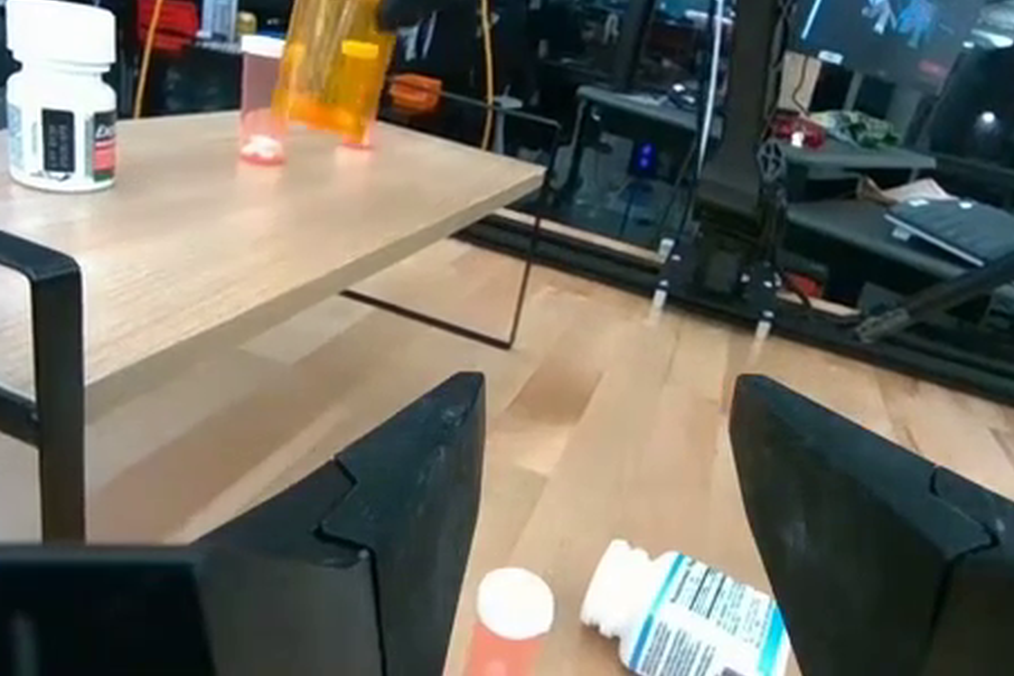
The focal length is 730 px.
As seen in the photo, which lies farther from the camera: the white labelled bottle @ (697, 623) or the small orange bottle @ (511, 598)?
The white labelled bottle.
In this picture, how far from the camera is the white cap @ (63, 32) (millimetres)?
259 mm.
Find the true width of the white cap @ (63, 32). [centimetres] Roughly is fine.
2 cm.
